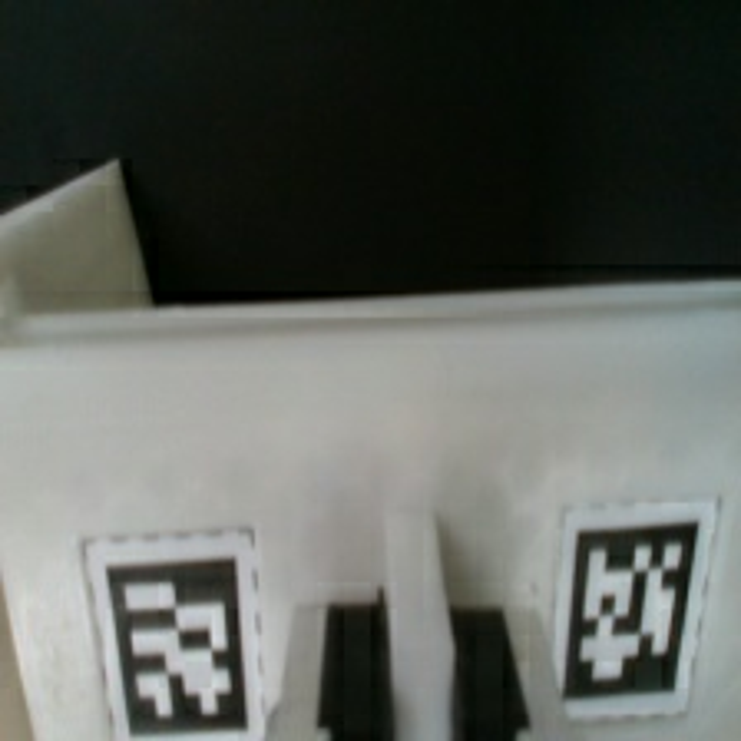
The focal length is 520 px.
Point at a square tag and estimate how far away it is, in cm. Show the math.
Location: (180, 620)
Edge pixels: (102, 643), (261, 635)
Size in pixels = √((261 − 102)² + (643 − 635)²) = 159 px
Actual size ≈ 3.3 cm
Distance = focal length × actual size / size in pixels = 520 × 3.3 / 159 = 10.8 cm
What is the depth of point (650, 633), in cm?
11.5
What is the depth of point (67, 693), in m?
0.112
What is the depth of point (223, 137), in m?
0.127
